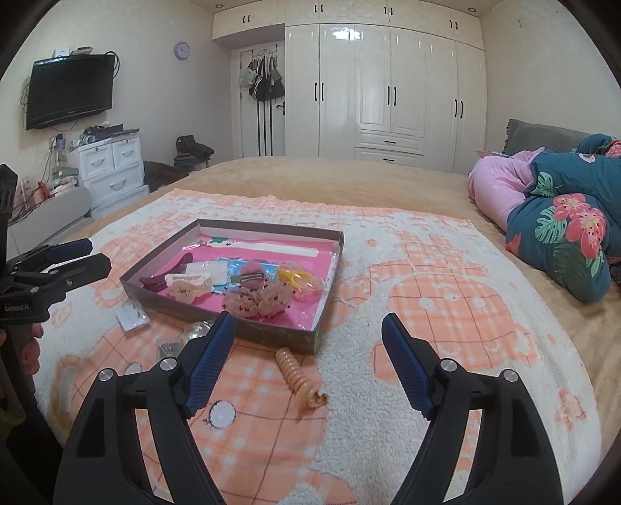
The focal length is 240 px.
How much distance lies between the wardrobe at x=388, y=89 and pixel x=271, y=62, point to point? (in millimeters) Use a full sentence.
As the crow flies, the wardrobe at x=388, y=89 to pixel x=271, y=62 is 1649mm.
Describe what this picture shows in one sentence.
An open gripper faces a bed with an orange and white blanket, where a shallow box with a pink inside holds hair accessories, with white wardrobes and a wall-mounted TV in the background.
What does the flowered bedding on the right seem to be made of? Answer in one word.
Fabric
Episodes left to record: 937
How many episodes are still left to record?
There are 937 episodes left to record.
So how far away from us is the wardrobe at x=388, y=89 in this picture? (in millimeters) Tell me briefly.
The wardrobe at x=388, y=89 lies at roughly 2019mm from the camera.
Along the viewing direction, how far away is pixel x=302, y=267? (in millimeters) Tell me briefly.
Measured from the camera, pixel x=302, y=267 is 348mm away.
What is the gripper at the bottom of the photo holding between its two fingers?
Nothing, it's empty
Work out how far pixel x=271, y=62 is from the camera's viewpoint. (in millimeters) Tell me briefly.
By my estimate, pixel x=271, y=62 is 2433mm from the camera.
